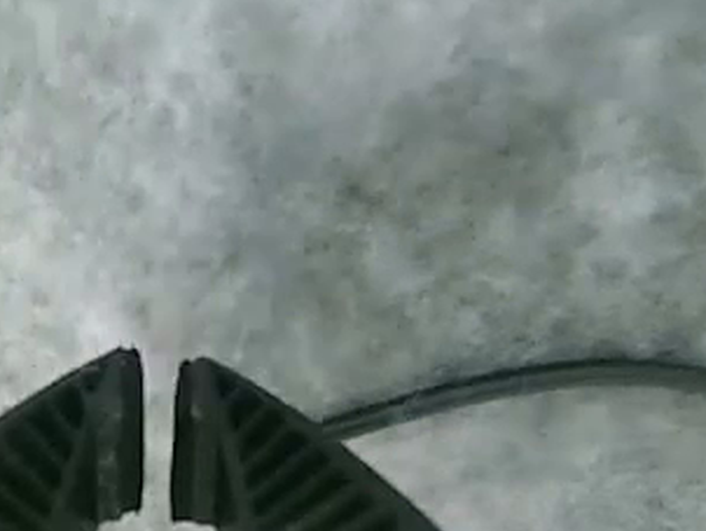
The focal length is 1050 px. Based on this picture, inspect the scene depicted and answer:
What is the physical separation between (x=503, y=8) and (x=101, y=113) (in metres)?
0.049

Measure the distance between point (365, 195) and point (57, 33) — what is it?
0.042 m

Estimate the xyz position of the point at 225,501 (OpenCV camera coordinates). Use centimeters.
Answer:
(-1.3, 2.4, 10.8)

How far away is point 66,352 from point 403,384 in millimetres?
44

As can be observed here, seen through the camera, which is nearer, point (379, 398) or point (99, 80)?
point (99, 80)

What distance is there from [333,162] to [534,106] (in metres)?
0.025

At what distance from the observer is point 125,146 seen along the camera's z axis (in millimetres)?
124

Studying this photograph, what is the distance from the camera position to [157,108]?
123 mm

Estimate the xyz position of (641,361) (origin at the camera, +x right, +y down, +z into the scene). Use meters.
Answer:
(0.037, 0.012, 0.144)

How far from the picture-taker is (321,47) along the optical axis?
0.406 ft

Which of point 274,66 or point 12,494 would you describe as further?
point 274,66

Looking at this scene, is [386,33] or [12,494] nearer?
[12,494]

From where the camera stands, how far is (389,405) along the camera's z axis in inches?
5.55

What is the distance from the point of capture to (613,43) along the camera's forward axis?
128 mm

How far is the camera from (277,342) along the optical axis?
13.7cm

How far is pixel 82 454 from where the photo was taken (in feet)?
0.349

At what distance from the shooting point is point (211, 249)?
0.131 m

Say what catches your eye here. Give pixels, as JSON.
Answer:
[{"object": "black cord", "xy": [630, 382]}]
